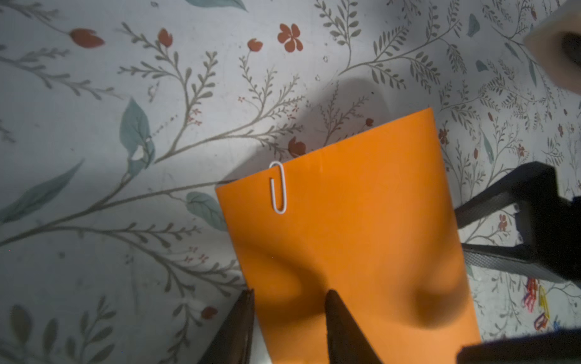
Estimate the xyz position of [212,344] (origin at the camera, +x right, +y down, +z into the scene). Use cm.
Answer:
(-2.4, 4.7, 6.6)

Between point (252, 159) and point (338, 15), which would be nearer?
point (252, 159)

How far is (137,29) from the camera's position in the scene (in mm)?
89

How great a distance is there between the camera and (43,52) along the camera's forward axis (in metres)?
0.076

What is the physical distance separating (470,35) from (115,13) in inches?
11.26

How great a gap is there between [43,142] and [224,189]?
0.210 ft

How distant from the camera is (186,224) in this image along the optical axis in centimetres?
9.1

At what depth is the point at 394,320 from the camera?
0.108 m

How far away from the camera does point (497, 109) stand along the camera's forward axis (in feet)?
0.724

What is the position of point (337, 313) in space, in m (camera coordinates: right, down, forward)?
(0.017, 0.045, 0.080)

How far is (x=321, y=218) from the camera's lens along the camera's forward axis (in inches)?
4.00

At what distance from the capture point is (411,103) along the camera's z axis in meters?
0.162

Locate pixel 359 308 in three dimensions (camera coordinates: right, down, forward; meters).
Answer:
(0.033, 0.057, 0.105)

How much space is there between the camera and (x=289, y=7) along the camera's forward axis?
0.123m

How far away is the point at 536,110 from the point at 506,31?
0.096 meters

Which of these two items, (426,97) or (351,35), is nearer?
(351,35)

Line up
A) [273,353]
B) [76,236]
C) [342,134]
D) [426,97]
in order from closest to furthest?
[76,236]
[273,353]
[342,134]
[426,97]

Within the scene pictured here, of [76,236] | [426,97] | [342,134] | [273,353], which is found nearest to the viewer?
[76,236]

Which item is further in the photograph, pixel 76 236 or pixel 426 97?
pixel 426 97

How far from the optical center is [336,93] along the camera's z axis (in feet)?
0.435

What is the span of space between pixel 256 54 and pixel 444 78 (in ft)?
0.552

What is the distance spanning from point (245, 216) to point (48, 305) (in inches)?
2.81

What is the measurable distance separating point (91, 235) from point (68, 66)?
60 millimetres
